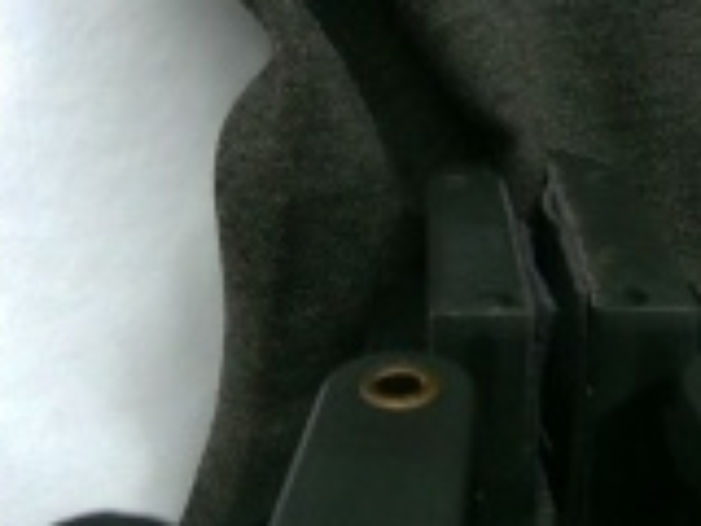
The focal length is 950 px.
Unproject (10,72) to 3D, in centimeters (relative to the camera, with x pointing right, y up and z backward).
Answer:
(-4.2, 2.4, -11.9)

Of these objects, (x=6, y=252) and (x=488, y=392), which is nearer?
(x=488, y=392)

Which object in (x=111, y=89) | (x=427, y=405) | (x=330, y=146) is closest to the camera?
(x=427, y=405)

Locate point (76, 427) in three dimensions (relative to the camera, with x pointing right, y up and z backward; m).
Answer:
(-0.032, -0.019, -0.118)

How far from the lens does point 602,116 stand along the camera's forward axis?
10.2 centimetres

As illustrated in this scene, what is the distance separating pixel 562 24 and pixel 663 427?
0.044m

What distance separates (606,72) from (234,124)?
0.040 meters

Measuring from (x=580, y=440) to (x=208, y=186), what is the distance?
63 millimetres

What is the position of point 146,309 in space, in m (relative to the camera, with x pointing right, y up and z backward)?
(-0.025, -0.005, -0.121)

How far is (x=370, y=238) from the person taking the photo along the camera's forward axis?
99mm

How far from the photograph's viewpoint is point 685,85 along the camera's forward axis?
0.097 meters

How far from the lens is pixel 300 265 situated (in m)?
0.097

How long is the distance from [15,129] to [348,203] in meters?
0.047

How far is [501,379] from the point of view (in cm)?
8.0

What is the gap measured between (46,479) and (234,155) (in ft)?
0.156

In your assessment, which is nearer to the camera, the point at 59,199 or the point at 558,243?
the point at 558,243

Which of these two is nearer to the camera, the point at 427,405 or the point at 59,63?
the point at 427,405

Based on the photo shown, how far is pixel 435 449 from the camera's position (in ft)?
0.210

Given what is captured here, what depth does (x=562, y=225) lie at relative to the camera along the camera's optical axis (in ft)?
0.294

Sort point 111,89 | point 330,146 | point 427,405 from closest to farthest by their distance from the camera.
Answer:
point 427,405, point 330,146, point 111,89

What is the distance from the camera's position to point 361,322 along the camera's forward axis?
99 mm

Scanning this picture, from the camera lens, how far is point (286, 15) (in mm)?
95
